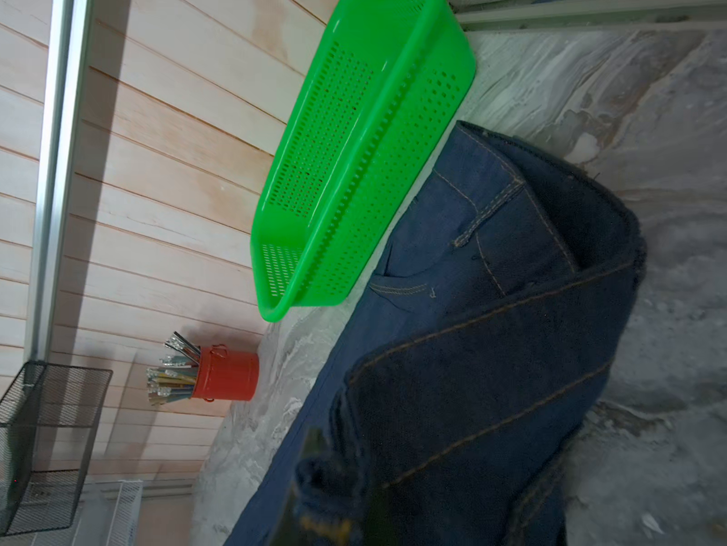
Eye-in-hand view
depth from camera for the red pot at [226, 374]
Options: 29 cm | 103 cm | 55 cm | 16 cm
55 cm
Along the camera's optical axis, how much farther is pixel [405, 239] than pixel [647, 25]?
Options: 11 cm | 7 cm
11 cm
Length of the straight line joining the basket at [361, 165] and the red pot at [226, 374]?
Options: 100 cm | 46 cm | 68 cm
46 cm
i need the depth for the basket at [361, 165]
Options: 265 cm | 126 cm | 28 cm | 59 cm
28 cm
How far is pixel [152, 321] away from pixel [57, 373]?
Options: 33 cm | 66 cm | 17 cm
17 cm
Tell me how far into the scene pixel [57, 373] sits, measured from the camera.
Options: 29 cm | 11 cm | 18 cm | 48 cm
48 cm
